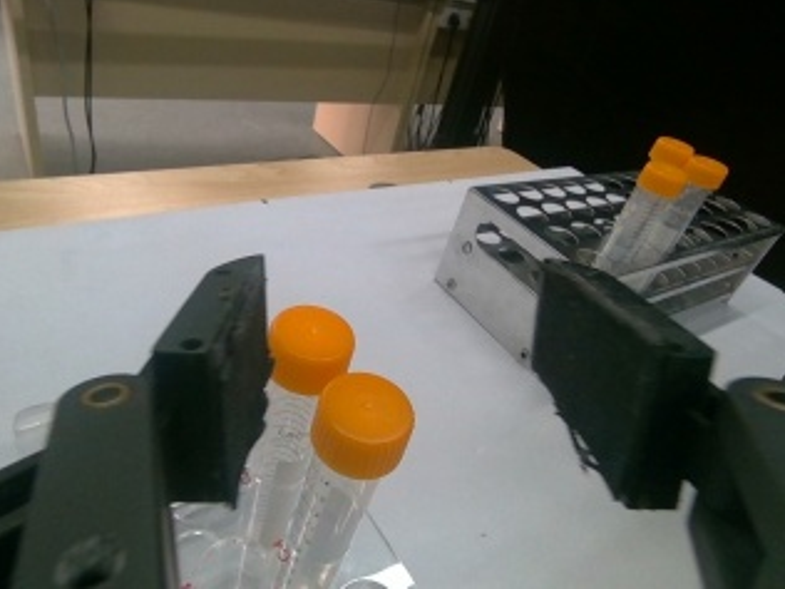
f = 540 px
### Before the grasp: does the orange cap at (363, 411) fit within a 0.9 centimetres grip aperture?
No.

